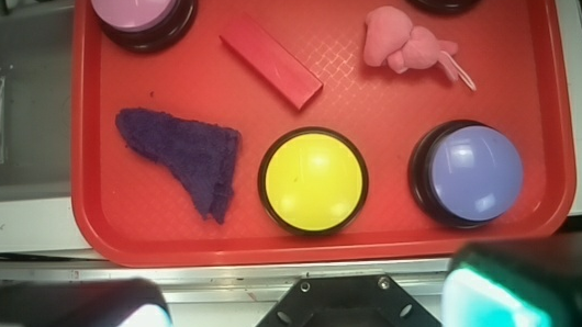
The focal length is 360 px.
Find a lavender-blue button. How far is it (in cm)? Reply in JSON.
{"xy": [470, 171], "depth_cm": 27.5}
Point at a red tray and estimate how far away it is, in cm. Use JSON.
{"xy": [309, 239], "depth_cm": 30.1}
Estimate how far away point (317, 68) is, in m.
0.31
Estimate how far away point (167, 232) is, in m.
0.31
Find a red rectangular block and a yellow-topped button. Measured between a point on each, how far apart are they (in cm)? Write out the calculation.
Red rectangular block: at (269, 60), depth ~ 30.4 cm
Yellow-topped button: at (313, 180), depth ~ 27.8 cm
Offset in the image plane ~ 10.6 cm
Depth offset = 30.4 - 27.8 = 2.6 cm
Straight-line distance = sqrt(offset in the image plane**2 + depth offset**2) = sqrt(10.6**2 + 2.6**2) = 10.9 cm
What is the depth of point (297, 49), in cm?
31.2
